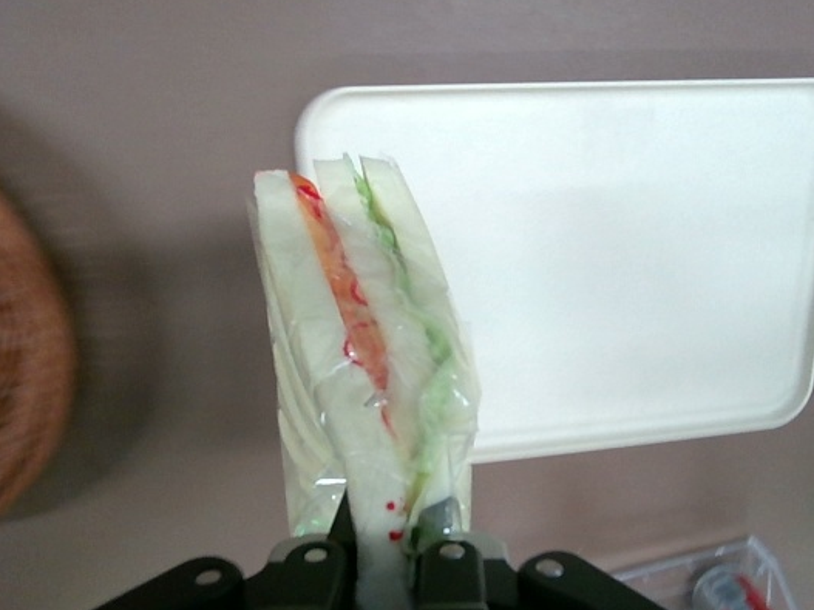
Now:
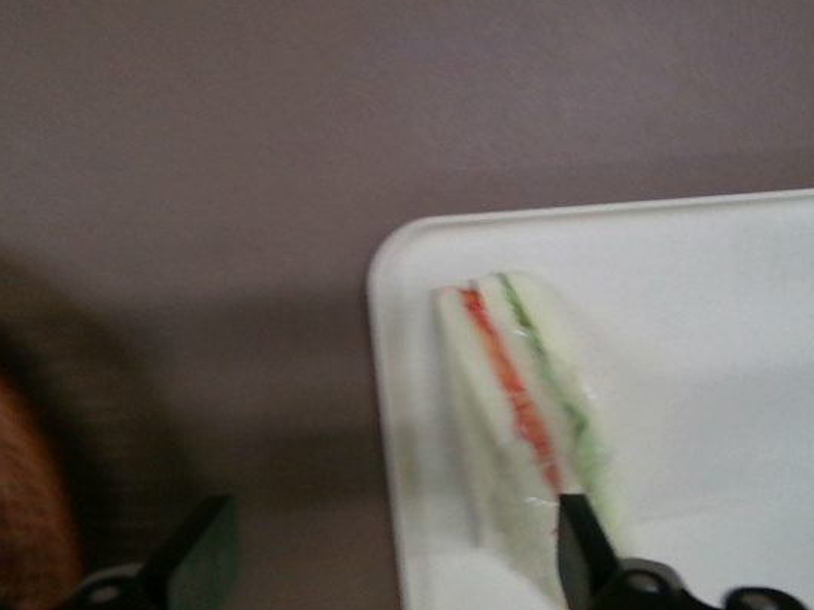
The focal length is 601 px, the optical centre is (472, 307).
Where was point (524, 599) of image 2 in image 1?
hidden
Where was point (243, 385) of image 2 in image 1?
[194, 220]
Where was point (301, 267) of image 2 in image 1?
[242, 124]
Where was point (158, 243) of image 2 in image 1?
[119, 97]
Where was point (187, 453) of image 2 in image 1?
[148, 275]
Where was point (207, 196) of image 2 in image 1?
[161, 59]
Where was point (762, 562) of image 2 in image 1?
[601, 374]
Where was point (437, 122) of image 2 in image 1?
[353, 9]
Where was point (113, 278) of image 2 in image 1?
[81, 125]
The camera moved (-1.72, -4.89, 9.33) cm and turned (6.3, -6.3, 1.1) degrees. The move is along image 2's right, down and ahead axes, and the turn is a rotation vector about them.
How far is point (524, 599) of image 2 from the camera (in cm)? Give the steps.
Same point in image 1: hidden, so can't triangulate
Depth ≈ 33.2 cm
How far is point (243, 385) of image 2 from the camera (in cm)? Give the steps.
Same point in image 1: (194, 220)
Lens distortion: small
With the camera's turn undone = (194, 220) rotated by (-6.3, 6.3, -1.1) degrees = (272, 293)
Shift in y = 293 - 385 = -92 px
Pixels from centre = 293 - 307 = -14 px
Depth = (focal length * move down - pixels from centre * move ahead) / shift = (601 * (-4.89) - (-14) * 9.33) / (-92) = (-2938.89 - (-130.62)) / (-92) = -2808.27 / (-92) = 30.5 cm
